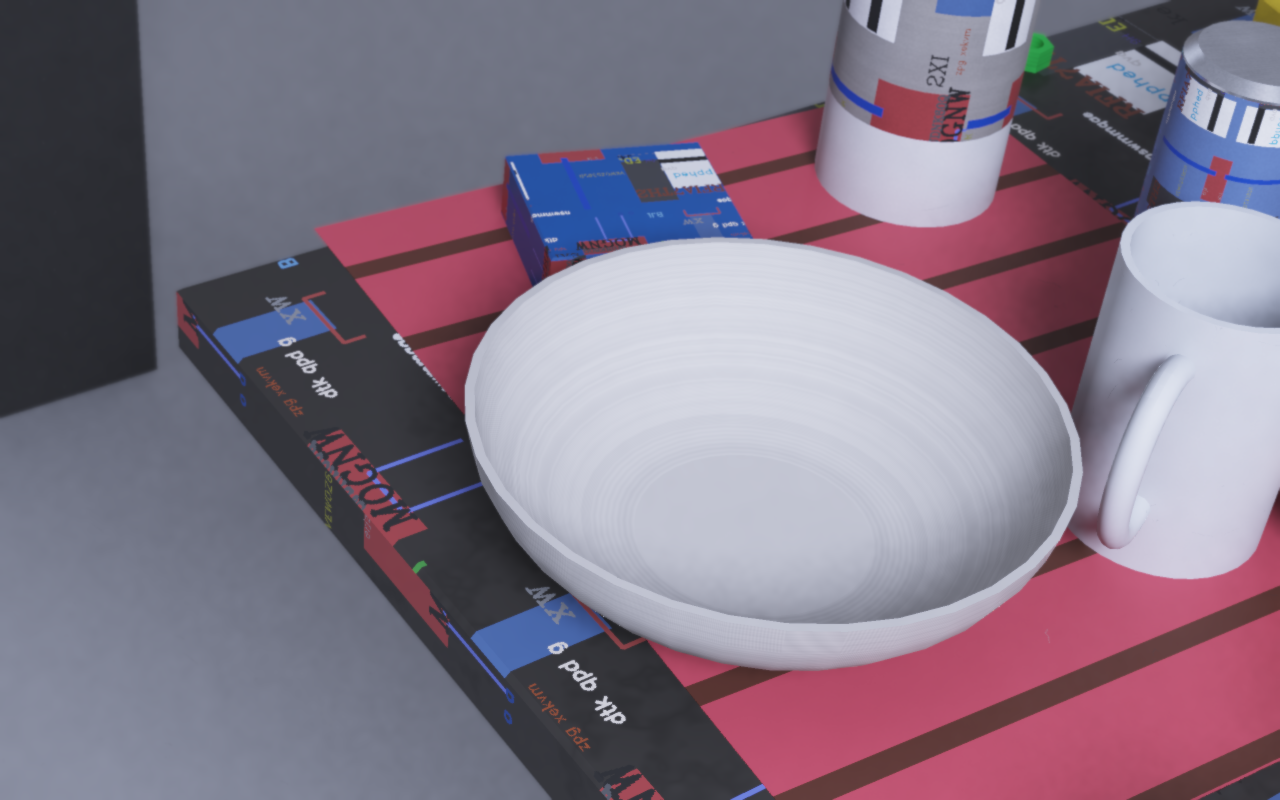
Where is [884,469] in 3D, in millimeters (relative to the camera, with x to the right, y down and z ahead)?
(83, 24, 723)

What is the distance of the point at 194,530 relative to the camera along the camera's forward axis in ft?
6.411

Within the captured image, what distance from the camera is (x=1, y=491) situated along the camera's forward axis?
1970 mm

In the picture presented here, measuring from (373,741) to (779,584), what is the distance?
1152 millimetres

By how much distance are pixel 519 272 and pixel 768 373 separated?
11.6cm

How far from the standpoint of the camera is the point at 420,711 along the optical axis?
71.11 inches

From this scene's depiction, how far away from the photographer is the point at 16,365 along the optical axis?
2.021 meters

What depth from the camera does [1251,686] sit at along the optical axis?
2.191ft

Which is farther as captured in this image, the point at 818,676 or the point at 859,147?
the point at 859,147

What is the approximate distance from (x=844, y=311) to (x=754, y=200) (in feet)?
0.430

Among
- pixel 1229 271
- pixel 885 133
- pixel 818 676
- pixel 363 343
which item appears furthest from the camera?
pixel 885 133

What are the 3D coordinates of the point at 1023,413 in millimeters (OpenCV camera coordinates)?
(126, 4, 700)

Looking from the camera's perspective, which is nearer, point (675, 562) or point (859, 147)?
point (675, 562)

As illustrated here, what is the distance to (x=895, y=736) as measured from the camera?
636 mm

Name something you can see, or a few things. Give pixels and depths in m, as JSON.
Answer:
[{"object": "mug", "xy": [1183, 393], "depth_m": 0.661}]

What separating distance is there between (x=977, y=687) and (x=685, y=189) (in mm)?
246

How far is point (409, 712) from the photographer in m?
1.804

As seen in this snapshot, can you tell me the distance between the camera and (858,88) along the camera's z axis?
83.4cm
